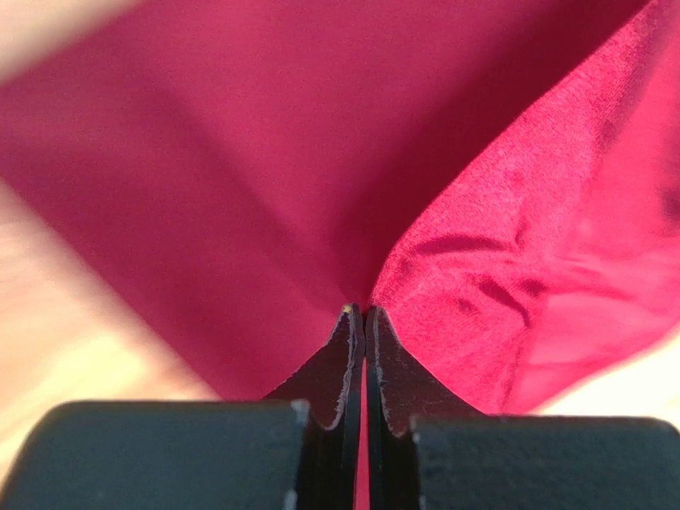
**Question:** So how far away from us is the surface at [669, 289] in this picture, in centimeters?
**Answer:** 21.7 cm

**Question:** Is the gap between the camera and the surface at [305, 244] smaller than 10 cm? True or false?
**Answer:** false

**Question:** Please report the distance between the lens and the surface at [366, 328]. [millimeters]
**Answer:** 122 mm

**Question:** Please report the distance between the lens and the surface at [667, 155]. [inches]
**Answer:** 7.4 in

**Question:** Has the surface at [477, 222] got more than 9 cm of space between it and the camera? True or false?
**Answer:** true

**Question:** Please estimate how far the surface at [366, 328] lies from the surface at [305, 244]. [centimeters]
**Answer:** 6.2 cm

